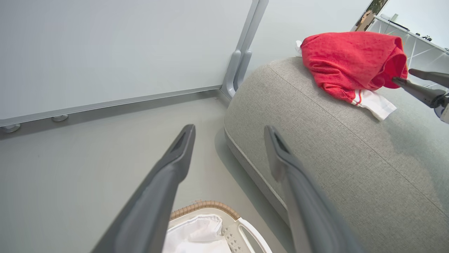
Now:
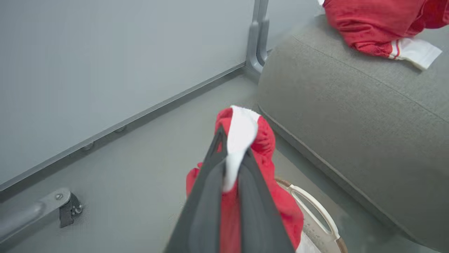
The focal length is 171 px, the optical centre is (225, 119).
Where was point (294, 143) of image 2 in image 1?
[252, 174]
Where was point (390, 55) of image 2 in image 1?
[353, 101]
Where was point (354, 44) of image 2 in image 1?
[322, 84]
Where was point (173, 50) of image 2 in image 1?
[149, 49]
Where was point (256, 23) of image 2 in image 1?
[238, 52]
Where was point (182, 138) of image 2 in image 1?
[132, 145]
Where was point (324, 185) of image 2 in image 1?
[275, 225]
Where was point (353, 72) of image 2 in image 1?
[318, 109]
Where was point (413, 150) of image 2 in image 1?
[366, 197]
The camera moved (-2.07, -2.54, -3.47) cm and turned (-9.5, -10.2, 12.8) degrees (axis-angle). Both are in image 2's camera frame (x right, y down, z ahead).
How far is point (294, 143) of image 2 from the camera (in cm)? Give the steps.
Match in image 1: (252, 174)
Lens distortion: small
Corrected for the turn = (252, 174) rotated by (9.5, 10.2, -12.8) degrees = (291, 135)
Parallax in y = 135 − 143 = -8 px, too small to triangulate
Depth by eye ≈ 48.3 cm
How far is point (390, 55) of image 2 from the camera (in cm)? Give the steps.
Match in image 1: (353, 101)
Lens distortion: too large to triangulate
Depth by eye ≈ 28.5 cm
